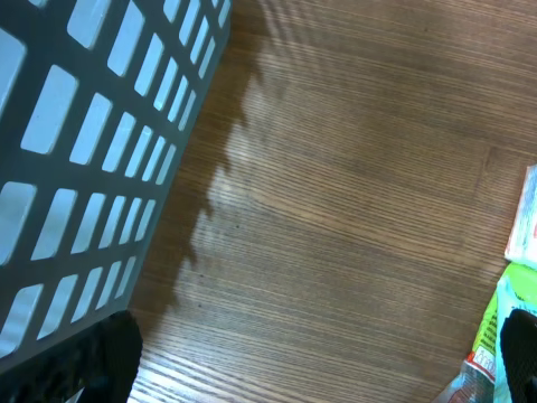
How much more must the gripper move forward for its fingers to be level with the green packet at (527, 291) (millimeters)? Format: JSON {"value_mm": 133}
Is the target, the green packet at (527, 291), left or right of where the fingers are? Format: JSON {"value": "right"}
